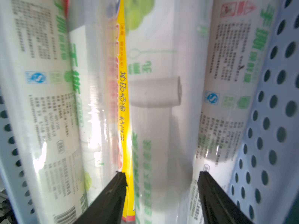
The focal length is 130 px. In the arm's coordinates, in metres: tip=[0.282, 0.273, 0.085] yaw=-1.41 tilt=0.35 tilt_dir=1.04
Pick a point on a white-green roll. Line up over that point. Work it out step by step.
White-green roll: at (157, 126)
Going straight down, the gripper lands at: (164, 182)
Offset right in the picture ~ -0.002 m
Offset up in the picture ~ 0.047 m
Picture right, in the arm's axes = (cos(yaw), sin(yaw)) = (cos(-1.41), sin(-1.41)) = (0.160, -0.987)
Picture up, in the arm's axes = (-sin(yaw), cos(yaw)) = (0.987, 0.160)
Move = offset right * picture right + offset up * picture up = -0.002 * (0.160, -0.987) + 0.047 * (0.987, 0.160) = (0.046, 0.009) m
Goal = tip + move = (0.282, 0.273) + (0.046, 0.009) = (0.328, 0.282) m
Distance to move = sqrt(0.046**2 + 0.009**2) = 0.047 m
Lined up already (within 0.02 m)? 0.047 >= 0.02, so no
